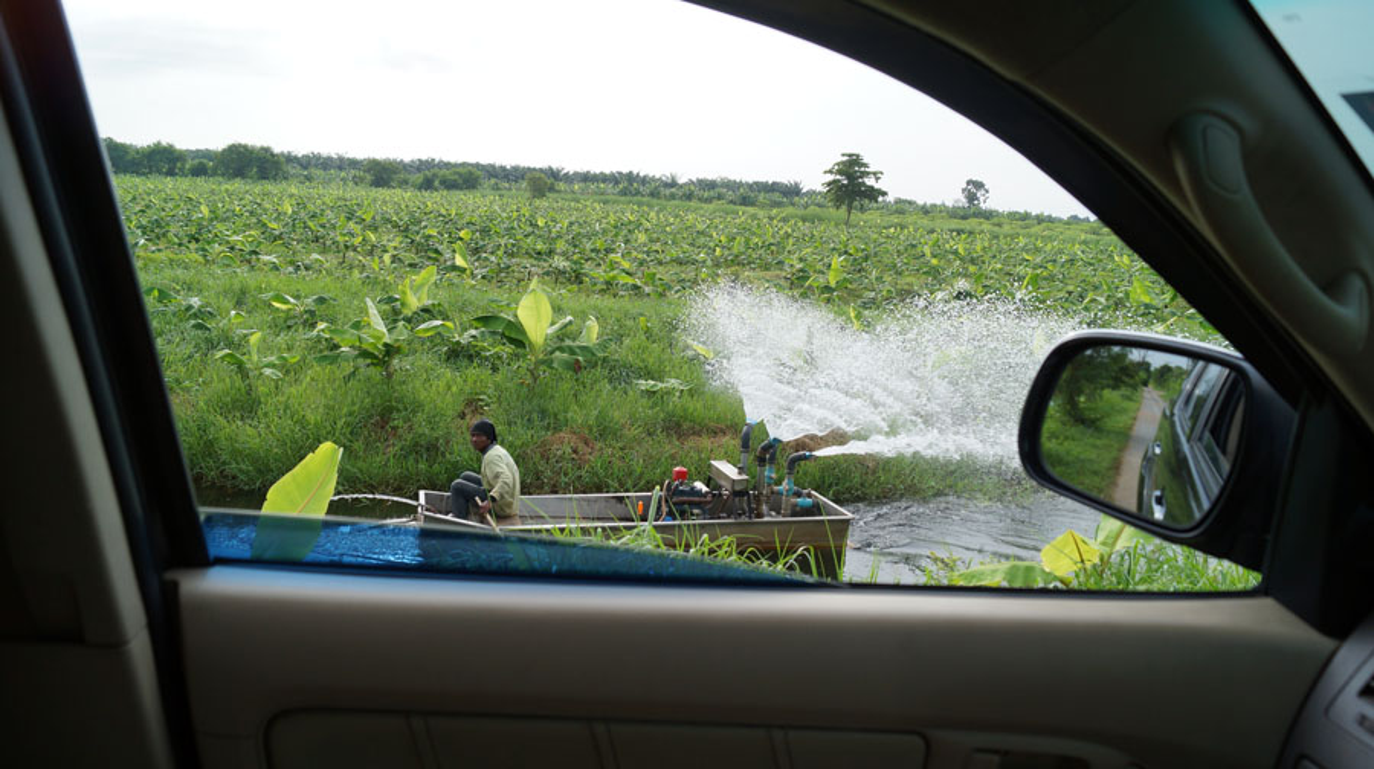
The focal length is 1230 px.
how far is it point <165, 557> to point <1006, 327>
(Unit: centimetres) Approx. 110.8 cm
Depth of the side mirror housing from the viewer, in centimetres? Approx. 113.5 cm
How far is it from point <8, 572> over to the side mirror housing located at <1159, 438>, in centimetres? Approx. 102.9 cm
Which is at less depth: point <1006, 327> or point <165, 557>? Point <165, 557>
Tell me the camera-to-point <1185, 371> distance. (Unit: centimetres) Approx. 110.7 cm
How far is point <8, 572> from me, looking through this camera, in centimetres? Approx. 105.9 cm
